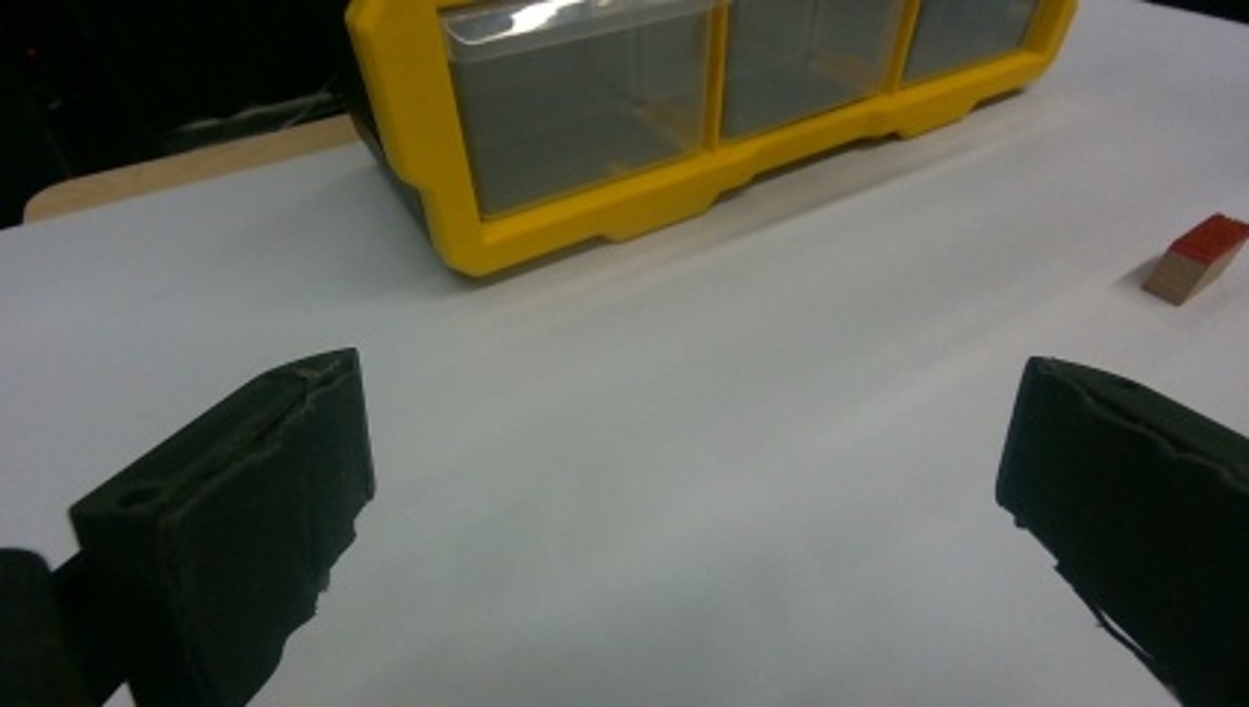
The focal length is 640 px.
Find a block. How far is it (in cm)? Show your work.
Position in the image: (1197, 257)
Endpoints: (1177, 239), (1215, 276)
Span in the image = sqrt((1215 - 1177)^2 + (276 - 239)^2) = 53 px
Physical span: about 2.0 cm
Depth = focal length * physical span / span in the image = 640 * 2.0 / 53 = 24.2 cm
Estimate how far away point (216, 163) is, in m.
0.398
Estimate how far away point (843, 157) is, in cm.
35.4
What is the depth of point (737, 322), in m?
0.259
